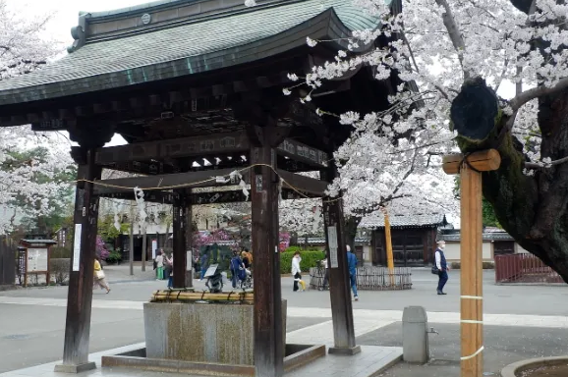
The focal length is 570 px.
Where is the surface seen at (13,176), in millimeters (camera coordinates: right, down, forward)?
(-11151, -502, 23185)

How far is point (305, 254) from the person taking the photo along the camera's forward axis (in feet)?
116

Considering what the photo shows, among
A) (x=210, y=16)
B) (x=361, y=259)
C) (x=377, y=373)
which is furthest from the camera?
(x=361, y=259)

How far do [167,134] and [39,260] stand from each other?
20.3 metres

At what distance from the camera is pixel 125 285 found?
28334mm

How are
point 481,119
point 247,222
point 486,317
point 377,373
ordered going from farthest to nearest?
point 247,222 → point 486,317 → point 377,373 → point 481,119

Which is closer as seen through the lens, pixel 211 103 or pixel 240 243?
pixel 211 103

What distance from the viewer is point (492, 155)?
553 centimetres

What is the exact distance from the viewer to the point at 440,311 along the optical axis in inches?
601

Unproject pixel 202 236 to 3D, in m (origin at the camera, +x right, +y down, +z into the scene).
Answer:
(-5.44, 3.20, 37.98)

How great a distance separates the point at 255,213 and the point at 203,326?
6.24 feet

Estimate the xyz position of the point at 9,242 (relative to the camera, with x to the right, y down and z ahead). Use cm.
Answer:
(-1213, 237, 2479)

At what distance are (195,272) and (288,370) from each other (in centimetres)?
2715

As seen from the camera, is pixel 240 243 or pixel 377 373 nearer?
pixel 377 373

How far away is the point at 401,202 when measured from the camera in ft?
84.7

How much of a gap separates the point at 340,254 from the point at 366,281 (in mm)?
15326

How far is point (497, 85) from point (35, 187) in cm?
2170

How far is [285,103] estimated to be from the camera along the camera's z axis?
22.6 ft

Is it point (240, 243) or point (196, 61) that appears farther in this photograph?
point (240, 243)

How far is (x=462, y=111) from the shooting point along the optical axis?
5.48 meters

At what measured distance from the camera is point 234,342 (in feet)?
24.5

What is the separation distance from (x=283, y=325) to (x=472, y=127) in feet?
11.9

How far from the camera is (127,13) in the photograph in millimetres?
10427
